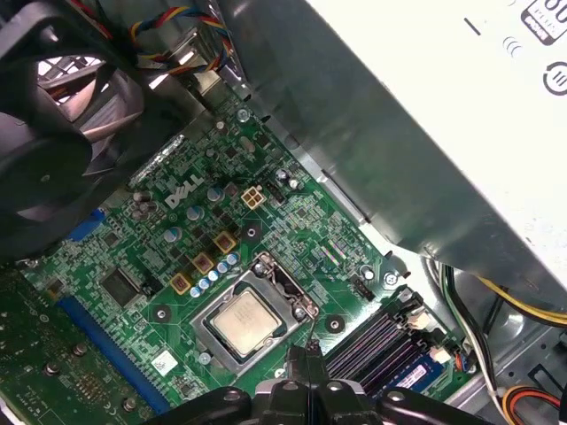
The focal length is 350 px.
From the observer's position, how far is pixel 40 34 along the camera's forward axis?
0.239 feet

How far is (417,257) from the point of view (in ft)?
0.72

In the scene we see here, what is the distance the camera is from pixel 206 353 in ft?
0.70

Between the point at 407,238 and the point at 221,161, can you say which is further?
the point at 221,161

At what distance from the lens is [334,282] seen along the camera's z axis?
21.3 centimetres

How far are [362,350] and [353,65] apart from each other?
17.9cm

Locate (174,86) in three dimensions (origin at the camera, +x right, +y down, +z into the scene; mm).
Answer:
(-56, -67, 178)

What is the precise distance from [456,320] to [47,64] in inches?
9.68

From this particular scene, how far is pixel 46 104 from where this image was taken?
0.11 metres

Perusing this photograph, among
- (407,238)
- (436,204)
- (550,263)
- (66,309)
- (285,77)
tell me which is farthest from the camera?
(66,309)

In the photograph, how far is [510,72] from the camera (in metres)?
0.07

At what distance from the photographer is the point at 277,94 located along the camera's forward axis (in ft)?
0.53

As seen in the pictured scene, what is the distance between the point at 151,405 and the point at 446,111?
0.721 feet

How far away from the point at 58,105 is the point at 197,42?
0.263 ft

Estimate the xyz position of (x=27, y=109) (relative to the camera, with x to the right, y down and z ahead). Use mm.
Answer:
(-74, -31, 100)

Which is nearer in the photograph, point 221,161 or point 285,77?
point 285,77

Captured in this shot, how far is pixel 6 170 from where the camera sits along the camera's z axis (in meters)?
0.10
